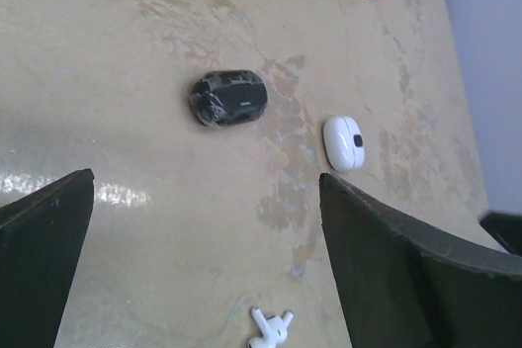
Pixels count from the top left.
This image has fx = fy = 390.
The distance from the fingertips to the white charging case at (x=343, y=139) is 235 millimetres.
